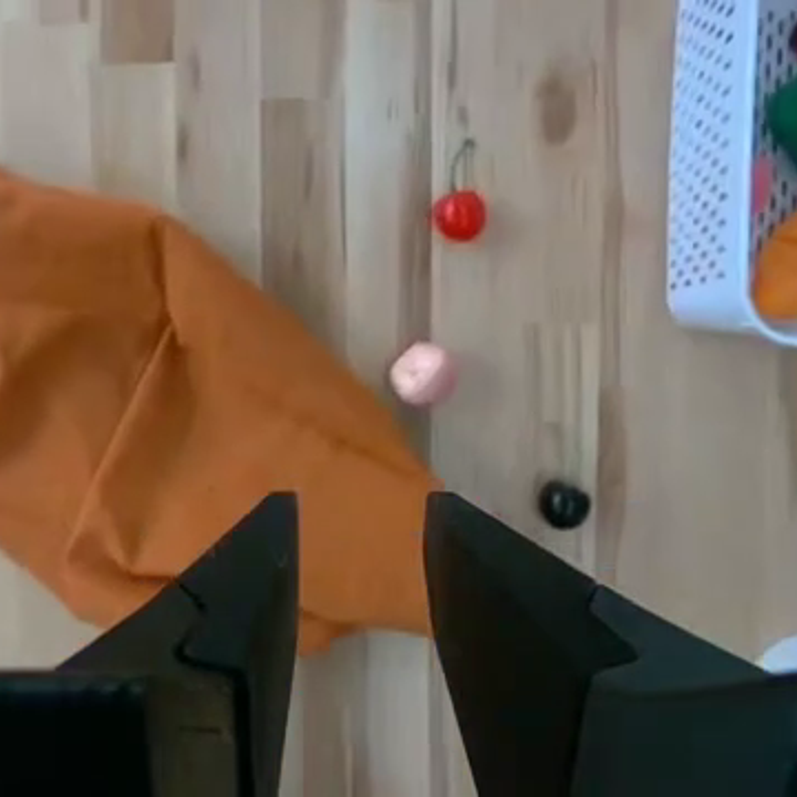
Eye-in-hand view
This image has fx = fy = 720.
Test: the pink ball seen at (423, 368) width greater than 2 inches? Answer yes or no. no
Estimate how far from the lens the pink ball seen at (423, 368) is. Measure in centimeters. Its depth is about 35.1 centimeters.
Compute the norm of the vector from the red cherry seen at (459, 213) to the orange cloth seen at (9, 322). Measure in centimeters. ~22.5 centimeters
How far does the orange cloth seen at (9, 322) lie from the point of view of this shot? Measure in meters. About 0.346 meters from the camera.
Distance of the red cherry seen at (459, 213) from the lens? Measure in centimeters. Maybe 35.1 centimeters.
